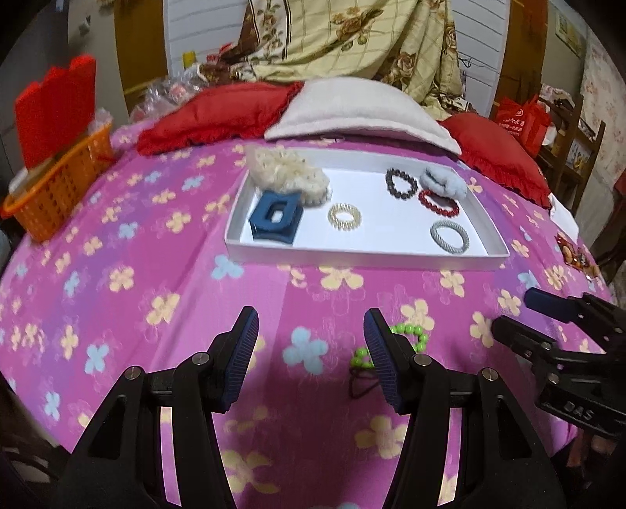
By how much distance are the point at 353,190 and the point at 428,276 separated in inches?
6.45

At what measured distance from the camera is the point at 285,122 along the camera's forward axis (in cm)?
42.6

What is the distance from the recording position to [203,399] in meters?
0.060

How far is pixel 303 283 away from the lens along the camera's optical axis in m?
0.233

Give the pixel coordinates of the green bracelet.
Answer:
[416,330]

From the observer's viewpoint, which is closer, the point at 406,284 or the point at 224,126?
the point at 406,284

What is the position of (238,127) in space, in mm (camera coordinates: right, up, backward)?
(-153, 279, -453)

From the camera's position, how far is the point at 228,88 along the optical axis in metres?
0.468

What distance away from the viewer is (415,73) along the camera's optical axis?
738 mm

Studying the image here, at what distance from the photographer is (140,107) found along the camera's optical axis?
0.652 meters

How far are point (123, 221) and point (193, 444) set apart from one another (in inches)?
14.68

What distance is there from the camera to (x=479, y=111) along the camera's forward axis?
0.927 metres

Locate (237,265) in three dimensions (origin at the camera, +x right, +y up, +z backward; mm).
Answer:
(-75, -9, -242)

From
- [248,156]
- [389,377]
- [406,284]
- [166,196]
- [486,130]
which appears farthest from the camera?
[486,130]

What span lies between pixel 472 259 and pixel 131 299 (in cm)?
38.2

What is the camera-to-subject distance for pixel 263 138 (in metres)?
0.453

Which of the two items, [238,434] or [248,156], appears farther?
[248,156]

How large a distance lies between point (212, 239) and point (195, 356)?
0.678 ft
